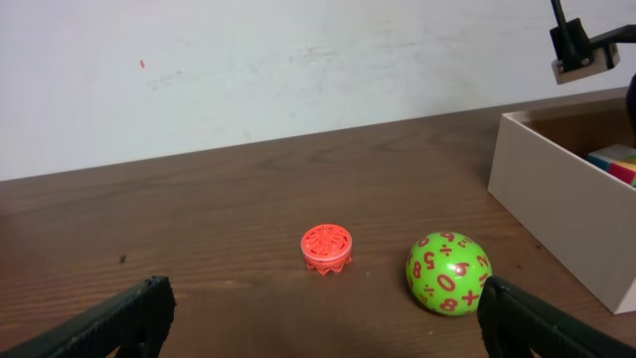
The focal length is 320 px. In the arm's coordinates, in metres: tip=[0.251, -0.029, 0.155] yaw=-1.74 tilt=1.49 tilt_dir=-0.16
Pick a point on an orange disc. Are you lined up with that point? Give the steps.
Orange disc: pixel (325, 243)
Spot straight below the gripper: below the picture
Offset right in the picture ≈ -0.009 m
Offset up in the picture ≈ 0.179 m
Picture right, in the arm's axes = (cos(yaw), sin(yaw)) = (cos(-1.74), sin(-1.74)) = (-0.168, -0.986)
Picture up, in the arm's axes = (-sin(yaw), cos(yaw)) = (0.986, -0.168)
Move = offset right × picture right + offset up × picture up = -0.009 × (-0.168, -0.986) + 0.179 × (0.986, -0.168) = (0.178, -0.021) m
Target = tip + move = (0.251, -0.029) + (0.178, -0.021) = (0.429, -0.050) m
Length of the move = √(0.178² + (-0.021)²) = 0.179 m
Lined up (within 0.02 m)? 0.179 ≥ 0.02, so no
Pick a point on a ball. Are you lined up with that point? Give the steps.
Ball: pixel (449, 268)
Spot straight below the gripper: below the picture
Offset right in the picture ≈ 0.085 m
Offset up in the picture ≈ 0.104 m
Picture right, in the arm's axes = (cos(yaw), sin(yaw)) = (cos(-1.74), sin(-1.74)) = (-0.168, -0.986)
Picture up, in the arm's axes = (-sin(yaw), cos(yaw)) = (0.986, -0.168)
Move = offset right × picture right + offset up × picture up = 0.085 × (-0.168, -0.986) + 0.104 × (0.986, -0.168) = (0.088, -0.101) m
Target = tip + move = (0.251, -0.029) + (0.088, -0.101) = (0.339, -0.130) m
Length of the move = √(0.088² + (-0.101)²) = 0.134 m
Lined up (within 0.02 m)? 0.134 ≥ 0.02, so no
